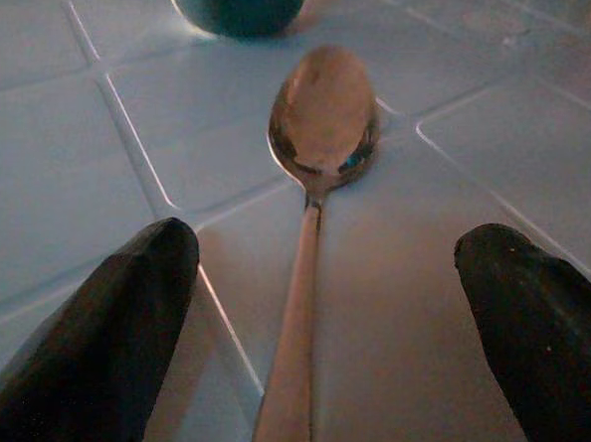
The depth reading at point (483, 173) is 15cm.
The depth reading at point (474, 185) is 14cm.
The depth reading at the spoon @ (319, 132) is 14cm.
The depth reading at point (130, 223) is 12cm.
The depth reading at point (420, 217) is 13cm.
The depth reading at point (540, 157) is 16cm.
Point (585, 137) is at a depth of 17cm.
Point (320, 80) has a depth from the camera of 14cm.
